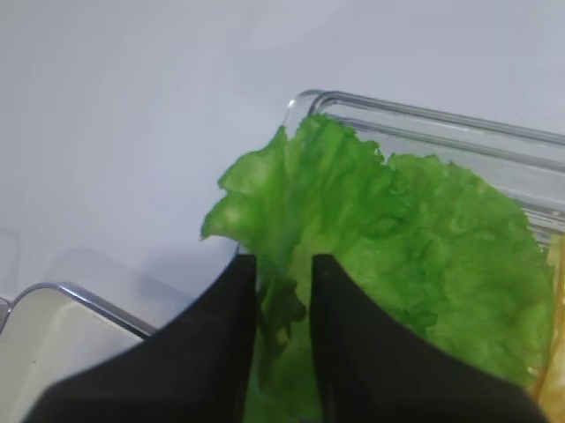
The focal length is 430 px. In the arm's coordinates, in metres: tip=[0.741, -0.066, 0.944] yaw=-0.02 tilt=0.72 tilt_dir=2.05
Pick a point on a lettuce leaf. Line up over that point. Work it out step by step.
Lettuce leaf: at (436, 244)
Going straight down, the gripper lands at: (283, 286)
Gap right in the picture ≈ 0.039 m
Gap up in the picture ≈ 0.019 m
Picture right, in the arm's axes = (cos(yaw), sin(yaw)) = (cos(-0.02), sin(-0.02)) = (1.000, -0.020)
Picture up, in the arm's axes = (-sin(yaw), cos(yaw)) = (0.020, 1.000)
Move = gap right · picture right + gap up · picture up = 0.039 · (1.000, -0.020) + 0.019 · (0.020, 1.000) = (0.039, 0.018) m
Target = tip + move = (0.741, -0.066) + (0.039, 0.018) = (0.780, -0.048) m
Length of the move = √(0.039² + 0.018²) = 0.043 m
Already lined up (within 0.02 m)? 0.043 ≥ 0.02, so no
